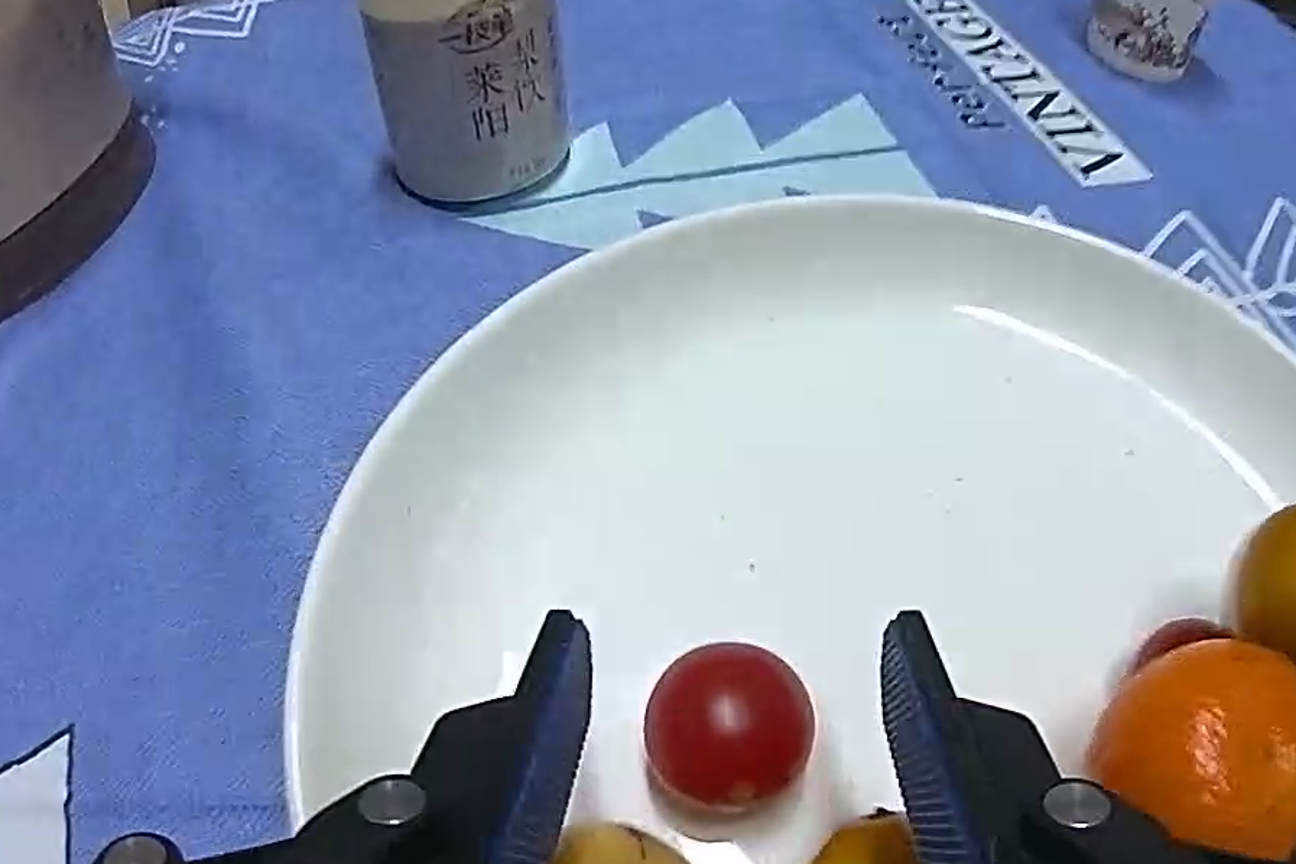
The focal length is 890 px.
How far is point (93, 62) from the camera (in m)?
0.266
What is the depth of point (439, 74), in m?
0.251
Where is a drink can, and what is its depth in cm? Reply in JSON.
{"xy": [468, 57], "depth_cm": 24.8}
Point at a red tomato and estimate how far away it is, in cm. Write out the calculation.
Position in the image: (731, 724)
Endpoints: (643, 730), (815, 730)
Size in the image = 815 - 643 = 172 px
Real size ≈ 3.0 cm
Distance from the camera = focal length × real size / size in the image = 890 × 3.0 / 172 = 15.5 cm
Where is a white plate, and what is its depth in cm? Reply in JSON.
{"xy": [880, 324], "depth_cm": 23.6}
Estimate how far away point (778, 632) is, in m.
0.189
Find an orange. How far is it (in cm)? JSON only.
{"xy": [1220, 746], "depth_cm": 11.6}
